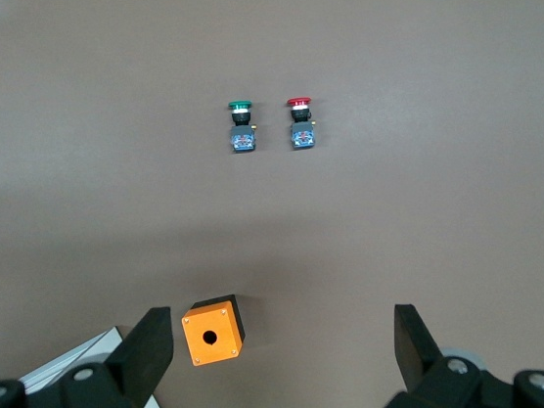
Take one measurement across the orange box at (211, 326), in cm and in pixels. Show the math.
Physical size ~ 9.2 cm
Opposite edges: (206, 302), (220, 361)
Apparent size = sqrt((220 - 206)**2 + (361 - 302)**2) = 61 px
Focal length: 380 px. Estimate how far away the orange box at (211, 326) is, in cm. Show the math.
Distance = focal length * physical size / apparent size = 380 * 9.2 / 61 = 57.3 cm
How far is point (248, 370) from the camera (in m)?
0.648
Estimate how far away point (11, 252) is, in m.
0.641
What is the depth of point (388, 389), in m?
0.646
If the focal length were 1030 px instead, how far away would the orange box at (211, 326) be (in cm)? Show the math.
Distance = focal length * physical size / apparent size = 1030 * 9.2 / 61 = 155.3 cm
